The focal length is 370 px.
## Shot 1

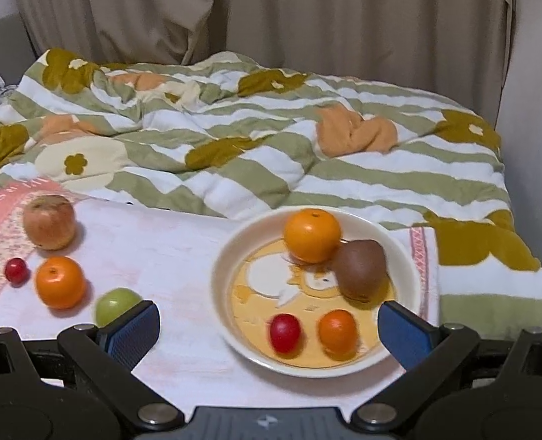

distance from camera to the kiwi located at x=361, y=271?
331 mm
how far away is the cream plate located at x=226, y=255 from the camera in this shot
368 mm
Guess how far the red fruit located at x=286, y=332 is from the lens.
298 mm
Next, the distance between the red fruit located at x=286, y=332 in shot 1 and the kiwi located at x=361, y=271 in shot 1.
90 mm
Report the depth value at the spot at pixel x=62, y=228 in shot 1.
393 mm
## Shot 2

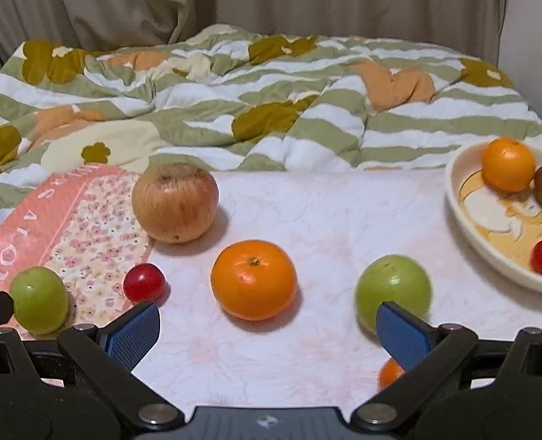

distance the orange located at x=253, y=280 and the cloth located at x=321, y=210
119 mm
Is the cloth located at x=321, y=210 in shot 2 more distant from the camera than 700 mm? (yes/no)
no
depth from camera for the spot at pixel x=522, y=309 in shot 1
430 mm
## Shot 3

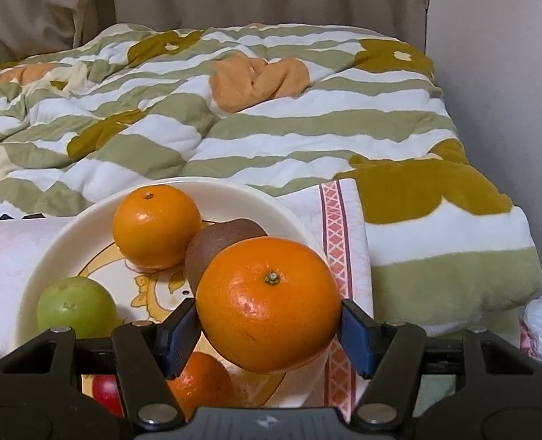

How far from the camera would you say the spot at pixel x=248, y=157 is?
631 mm
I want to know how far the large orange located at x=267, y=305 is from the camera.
116 mm
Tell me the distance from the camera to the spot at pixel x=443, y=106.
681 mm
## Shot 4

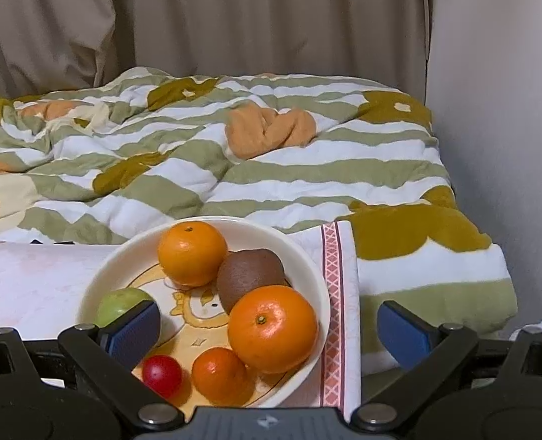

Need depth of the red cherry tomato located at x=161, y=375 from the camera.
226 mm
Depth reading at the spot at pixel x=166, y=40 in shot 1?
1360 mm
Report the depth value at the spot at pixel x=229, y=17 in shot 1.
1296 mm
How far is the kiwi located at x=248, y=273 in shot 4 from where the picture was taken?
274 mm
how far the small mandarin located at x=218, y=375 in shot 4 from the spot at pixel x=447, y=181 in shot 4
626 mm
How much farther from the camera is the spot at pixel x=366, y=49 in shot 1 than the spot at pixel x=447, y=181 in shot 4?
588 mm
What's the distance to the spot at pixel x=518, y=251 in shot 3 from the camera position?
342 mm
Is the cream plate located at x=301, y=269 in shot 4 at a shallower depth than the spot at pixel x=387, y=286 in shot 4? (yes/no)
yes
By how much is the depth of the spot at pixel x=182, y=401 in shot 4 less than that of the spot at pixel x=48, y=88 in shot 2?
664 mm
